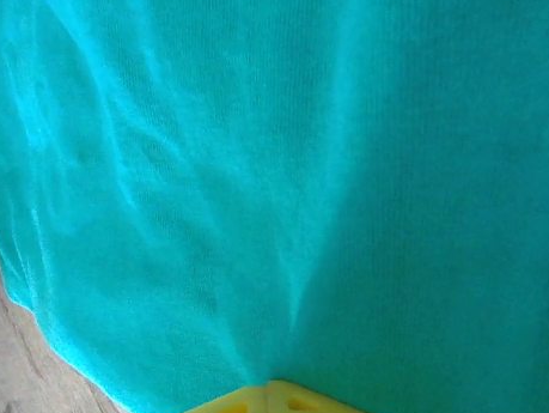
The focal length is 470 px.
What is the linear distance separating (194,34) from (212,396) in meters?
0.077

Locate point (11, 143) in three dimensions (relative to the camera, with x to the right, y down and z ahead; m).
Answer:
(-0.101, -0.024, 0.177)

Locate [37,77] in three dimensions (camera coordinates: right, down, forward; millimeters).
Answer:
(-74, -40, 145)

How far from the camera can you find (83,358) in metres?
0.142

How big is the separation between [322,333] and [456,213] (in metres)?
0.031

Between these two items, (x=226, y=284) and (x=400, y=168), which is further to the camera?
(x=226, y=284)

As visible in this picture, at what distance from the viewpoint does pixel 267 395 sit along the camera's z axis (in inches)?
3.25

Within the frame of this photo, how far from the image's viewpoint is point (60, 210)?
0.147 m

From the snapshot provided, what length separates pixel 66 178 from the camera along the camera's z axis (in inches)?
5.58

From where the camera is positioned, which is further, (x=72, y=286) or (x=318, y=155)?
(x=72, y=286)

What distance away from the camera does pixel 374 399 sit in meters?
0.075

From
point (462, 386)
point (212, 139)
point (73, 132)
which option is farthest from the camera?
point (73, 132)

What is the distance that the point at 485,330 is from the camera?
0.204 ft

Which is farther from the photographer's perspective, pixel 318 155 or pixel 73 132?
pixel 73 132

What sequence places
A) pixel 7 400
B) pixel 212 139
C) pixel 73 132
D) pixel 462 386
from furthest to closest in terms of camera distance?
pixel 7 400
pixel 73 132
pixel 212 139
pixel 462 386

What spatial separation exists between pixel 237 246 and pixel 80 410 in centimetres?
15.6

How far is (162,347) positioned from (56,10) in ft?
0.309

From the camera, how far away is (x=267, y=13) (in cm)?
7.9

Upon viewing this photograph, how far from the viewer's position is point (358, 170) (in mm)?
70

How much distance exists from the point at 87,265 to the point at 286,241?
0.260ft

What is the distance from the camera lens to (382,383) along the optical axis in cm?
7.4

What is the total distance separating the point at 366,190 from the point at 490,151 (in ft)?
0.058

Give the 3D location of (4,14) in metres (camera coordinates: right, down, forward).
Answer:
(-0.092, -0.065, 0.158)
